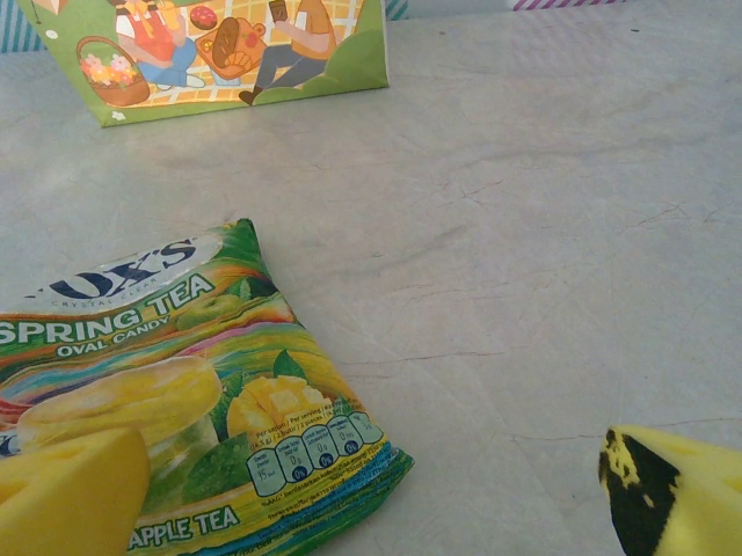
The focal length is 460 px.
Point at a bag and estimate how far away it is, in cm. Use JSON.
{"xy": [143, 60], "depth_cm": 28.2}
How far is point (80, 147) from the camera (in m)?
0.313
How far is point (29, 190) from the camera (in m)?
0.287
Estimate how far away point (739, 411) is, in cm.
15.4
